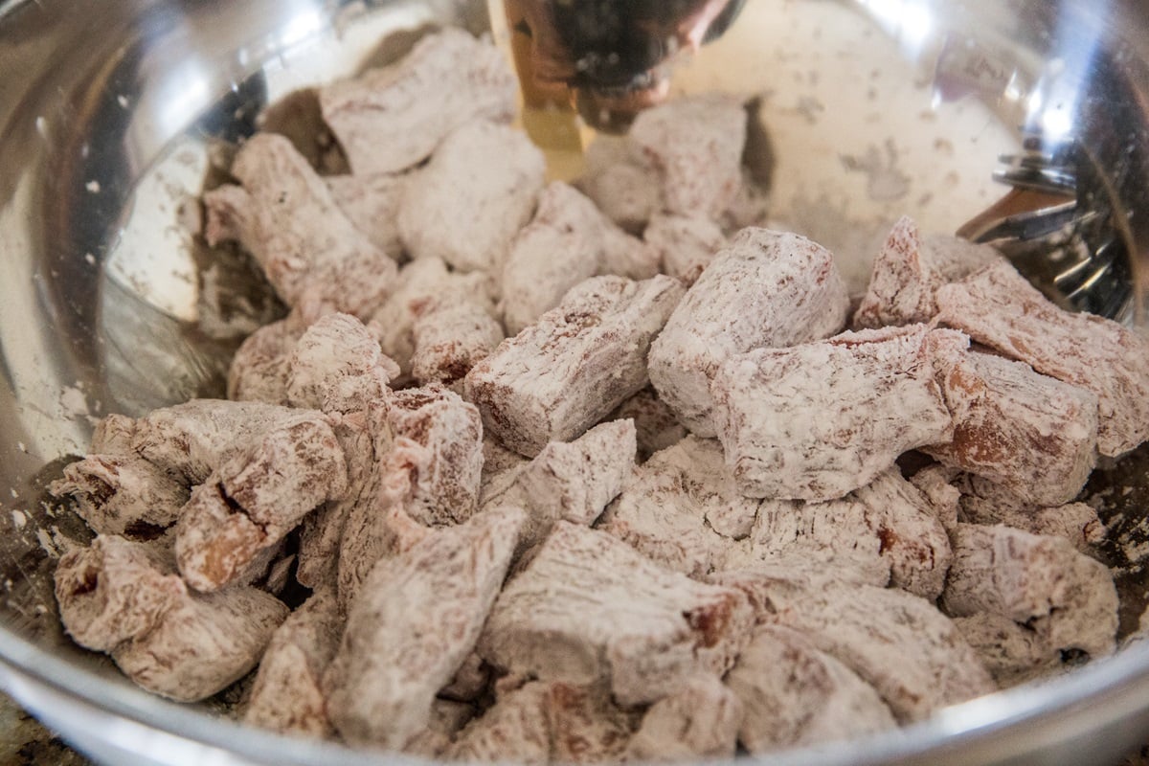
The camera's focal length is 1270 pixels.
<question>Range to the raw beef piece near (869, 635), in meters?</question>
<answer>Approximately 0.197 m</answer>
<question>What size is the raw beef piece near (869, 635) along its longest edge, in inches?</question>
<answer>Approximately 1.8 in</answer>
